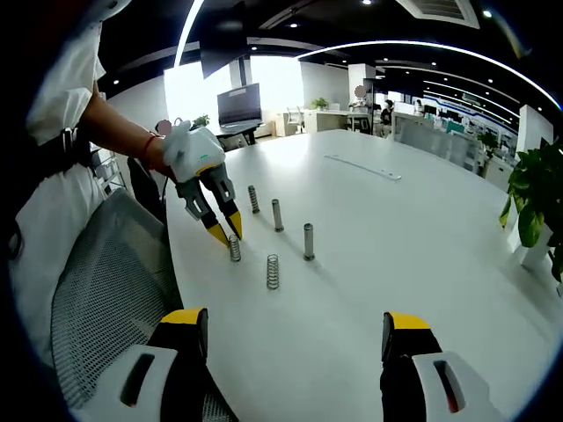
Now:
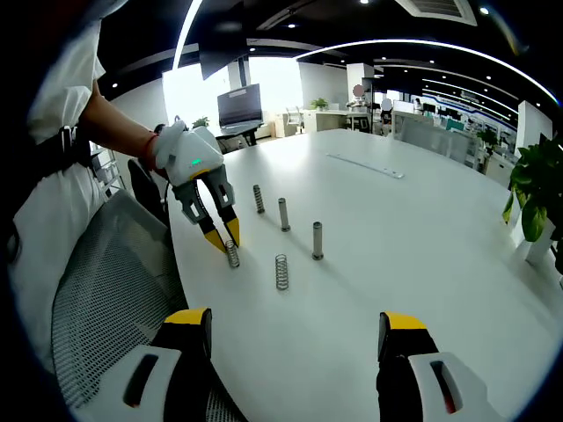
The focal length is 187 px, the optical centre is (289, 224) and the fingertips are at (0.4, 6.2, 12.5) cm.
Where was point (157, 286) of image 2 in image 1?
[153, 282]
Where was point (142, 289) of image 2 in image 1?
[140, 285]
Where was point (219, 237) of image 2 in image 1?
[222, 232]
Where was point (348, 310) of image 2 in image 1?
[339, 311]
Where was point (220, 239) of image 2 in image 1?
[223, 233]
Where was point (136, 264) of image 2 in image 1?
[134, 260]
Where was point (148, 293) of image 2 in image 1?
[145, 289]
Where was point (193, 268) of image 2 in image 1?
[190, 266]
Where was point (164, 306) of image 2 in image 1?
[161, 302]
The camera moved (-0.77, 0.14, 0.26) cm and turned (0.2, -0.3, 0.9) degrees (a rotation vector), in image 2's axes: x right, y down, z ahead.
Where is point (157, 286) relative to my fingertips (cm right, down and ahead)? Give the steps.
In image 1: (153, 282)
Lens distortion: too large to triangulate
Depth ≈ 22.4 cm
Right of the camera ≈ -20.5 cm
Down from the camera ≈ 9.5 cm
From the fingertips = (right, down, depth) - fingertips = (-20.5, 9.5, 22.4) - (0.4, 6.2, 12.5) = (-20.9, 3.3, 9.9) cm
Between the fingers? no
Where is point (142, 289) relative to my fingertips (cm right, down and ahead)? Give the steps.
In image 1: (140, 285)
Lens distortion: too large to triangulate
Depth ≈ 19.1 cm
Right of the camera ≈ -20.6 cm
Down from the camera ≈ 9.1 cm
From the fingertips = (right, down, depth) - fingertips = (-20.6, 9.1, 19.1) - (0.4, 6.2, 12.5) = (-21.0, 2.9, 6.6) cm
Between the fingers? no
